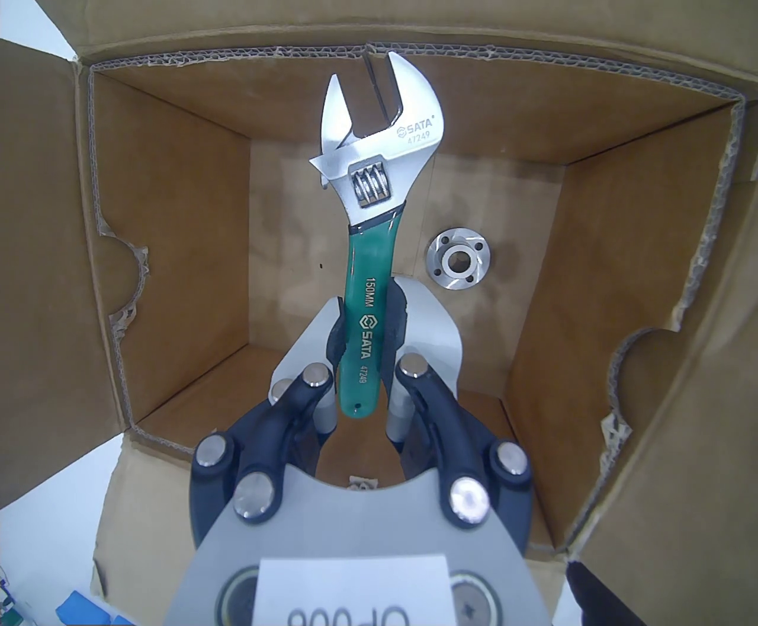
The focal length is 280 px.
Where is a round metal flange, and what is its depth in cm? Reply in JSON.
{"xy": [459, 253], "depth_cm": 26.7}
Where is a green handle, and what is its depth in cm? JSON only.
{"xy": [372, 246], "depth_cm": 11.4}
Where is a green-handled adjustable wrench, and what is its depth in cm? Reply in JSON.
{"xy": [372, 172], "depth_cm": 10.4}
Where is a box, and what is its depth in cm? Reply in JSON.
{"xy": [174, 240], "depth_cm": 21.2}
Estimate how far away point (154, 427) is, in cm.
20.3
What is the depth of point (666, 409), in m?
0.113
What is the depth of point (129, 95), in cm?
16.1
